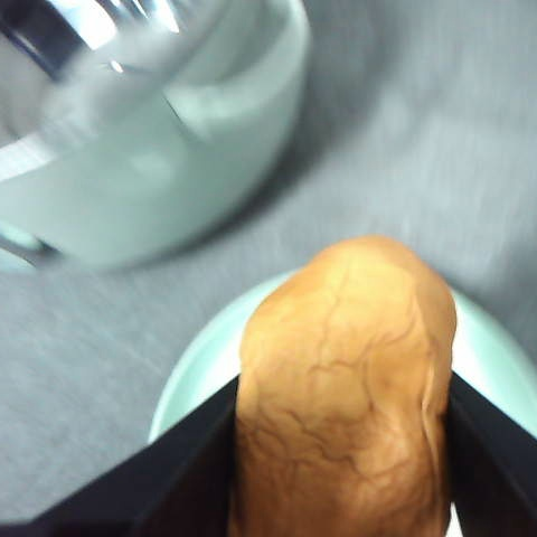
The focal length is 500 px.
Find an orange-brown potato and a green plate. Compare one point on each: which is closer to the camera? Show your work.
Orange-brown potato: at (342, 397), depth ≈ 8.8 cm
Green plate: at (489, 358), depth ≈ 25.2 cm
Comparison: 8.8 < 25.2
Closer: orange-brown potato
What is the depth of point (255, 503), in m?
0.087
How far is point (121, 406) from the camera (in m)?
0.291
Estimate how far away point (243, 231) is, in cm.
30.8
